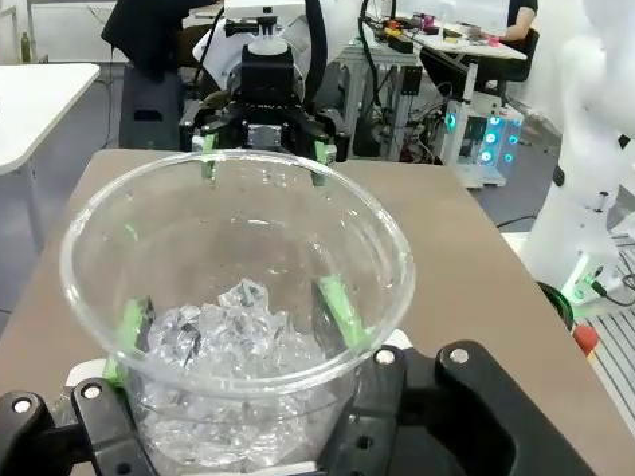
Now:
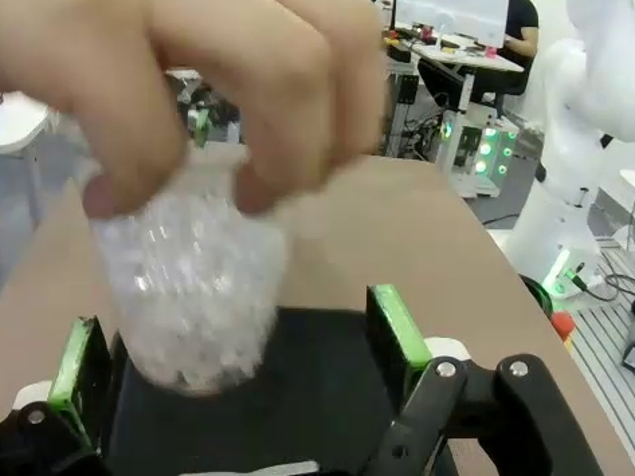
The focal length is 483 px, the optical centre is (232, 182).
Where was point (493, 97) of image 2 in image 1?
[495, 84]
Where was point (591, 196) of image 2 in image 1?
[610, 200]
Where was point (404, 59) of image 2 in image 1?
[406, 50]
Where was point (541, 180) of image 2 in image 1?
[560, 184]
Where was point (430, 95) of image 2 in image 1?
[432, 84]
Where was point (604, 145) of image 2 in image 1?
[623, 145]
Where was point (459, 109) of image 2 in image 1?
[464, 99]
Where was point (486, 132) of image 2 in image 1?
[491, 120]
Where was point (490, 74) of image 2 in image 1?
[493, 62]
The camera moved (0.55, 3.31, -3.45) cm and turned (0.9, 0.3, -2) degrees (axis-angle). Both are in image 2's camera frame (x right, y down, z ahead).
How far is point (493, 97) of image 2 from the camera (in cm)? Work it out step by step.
Same point in image 1: (495, 84)
Lens distortion: too large to triangulate
Depth by eye ≈ 275.5 cm
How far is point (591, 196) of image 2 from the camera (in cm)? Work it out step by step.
Same point in image 1: (610, 200)
Lens distortion: too large to triangulate
Depth by eye ≈ 60.6 cm
